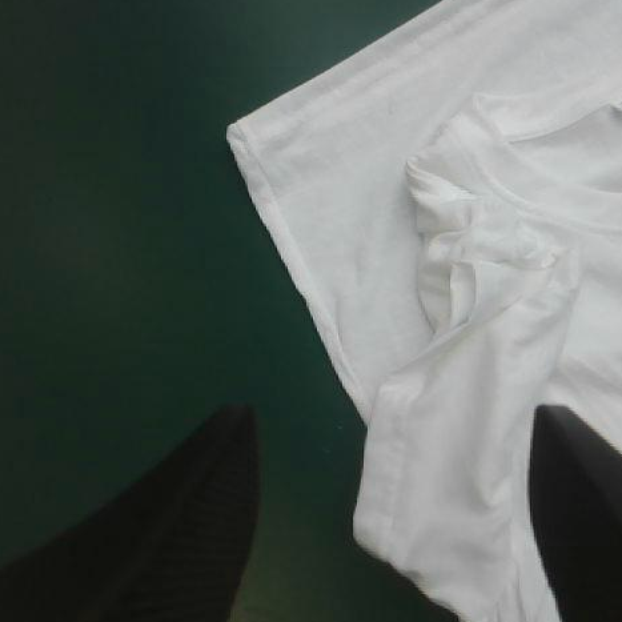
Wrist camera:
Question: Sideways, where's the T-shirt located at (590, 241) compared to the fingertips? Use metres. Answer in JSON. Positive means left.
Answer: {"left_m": -0.102}

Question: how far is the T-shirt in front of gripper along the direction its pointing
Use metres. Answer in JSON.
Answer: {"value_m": 0.219}

